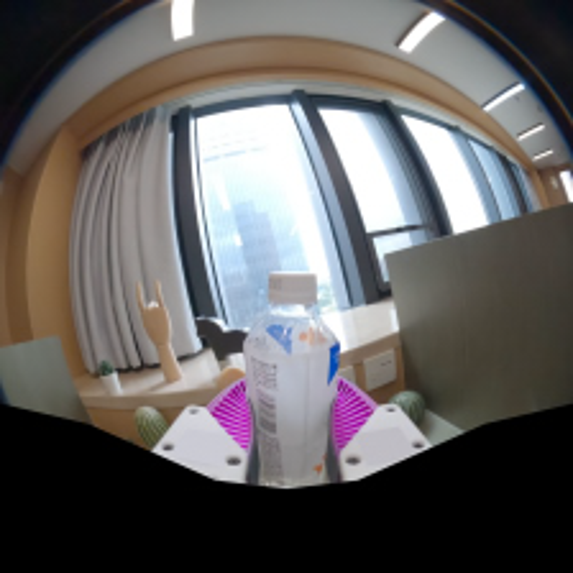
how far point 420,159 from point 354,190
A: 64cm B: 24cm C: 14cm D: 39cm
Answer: A
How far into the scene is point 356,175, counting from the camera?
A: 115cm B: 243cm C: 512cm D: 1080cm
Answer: A
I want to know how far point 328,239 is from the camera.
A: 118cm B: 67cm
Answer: A
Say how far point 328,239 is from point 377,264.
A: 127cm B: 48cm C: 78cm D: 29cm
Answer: D
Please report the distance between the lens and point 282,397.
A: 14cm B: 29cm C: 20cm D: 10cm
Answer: D
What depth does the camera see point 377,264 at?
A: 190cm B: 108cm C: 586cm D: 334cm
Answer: B
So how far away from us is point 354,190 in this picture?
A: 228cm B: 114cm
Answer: B
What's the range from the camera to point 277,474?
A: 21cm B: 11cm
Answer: B
